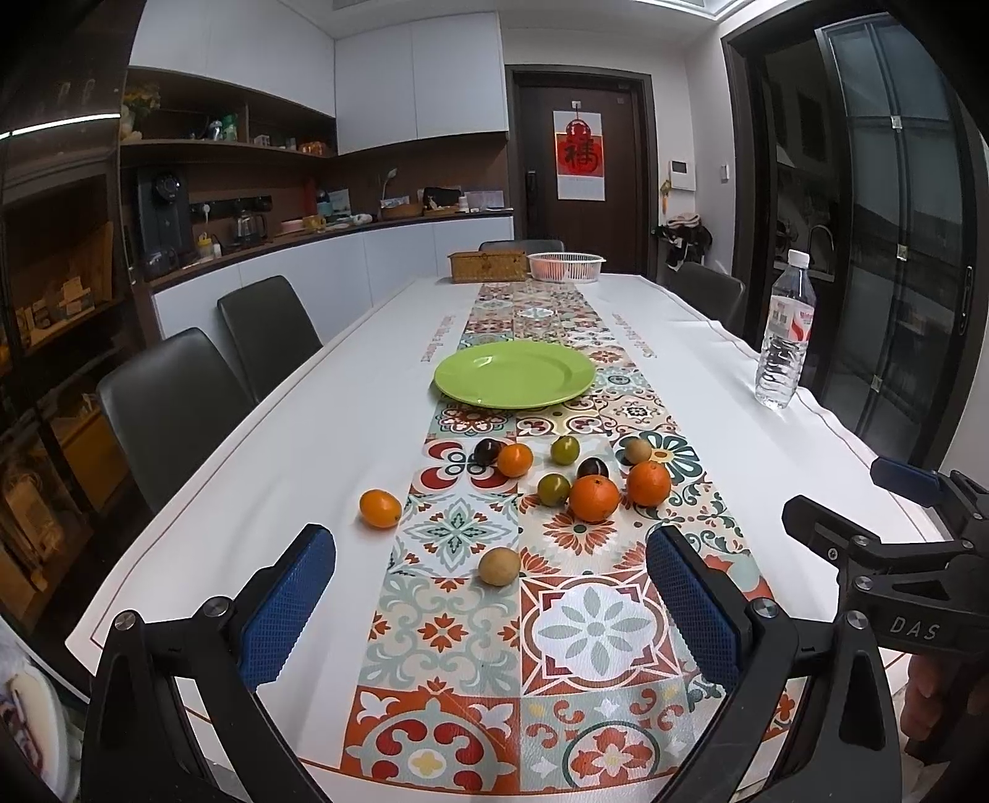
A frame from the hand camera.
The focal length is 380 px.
With respect to the green plate at (514, 374), does the tan fruit at (497, 566) appear down or up in the frame?
Answer:
down
Relative to the tan fruit at (497, 566), is the green plate at (514, 374) closer to or farther from the camera?
Answer:
farther
Is the width of the tan fruit at (497, 566) over 5 cm?
Answer:
No
